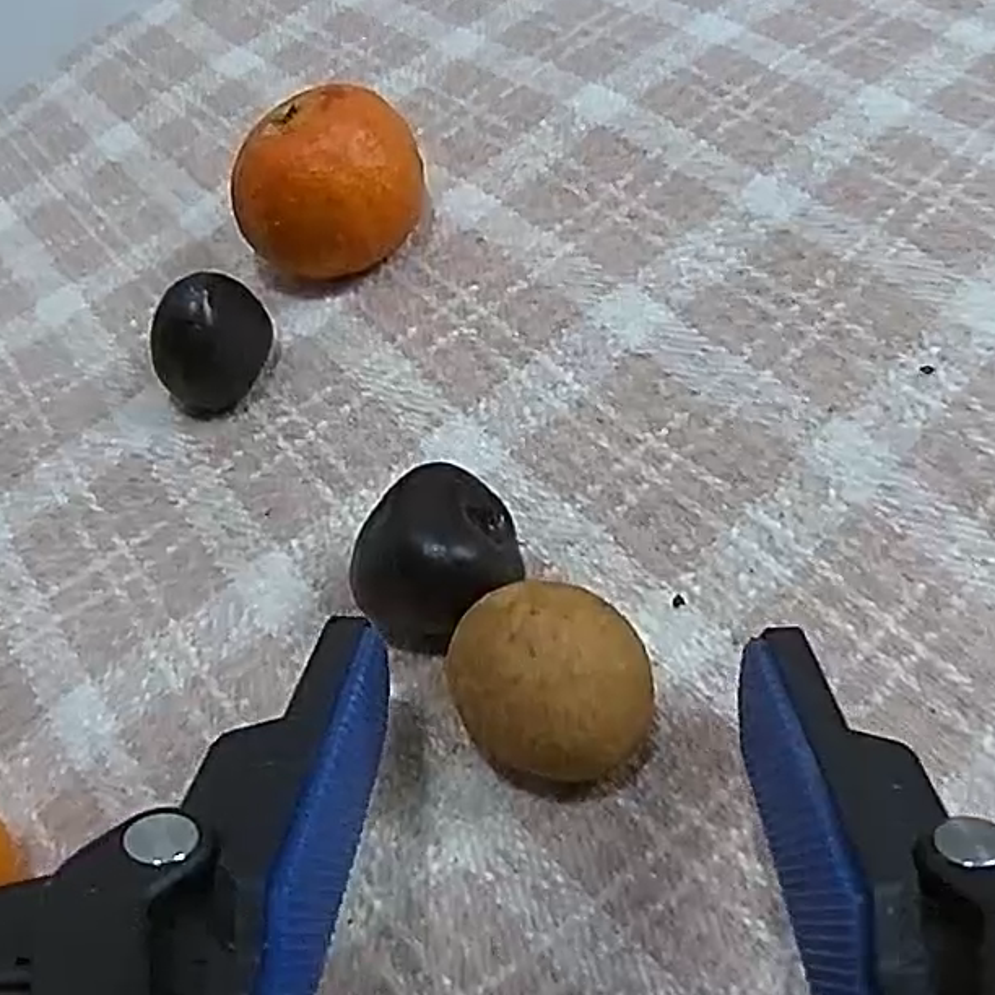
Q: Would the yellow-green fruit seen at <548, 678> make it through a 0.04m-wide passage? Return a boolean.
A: True
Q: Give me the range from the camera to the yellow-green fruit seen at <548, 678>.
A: 11.8cm.
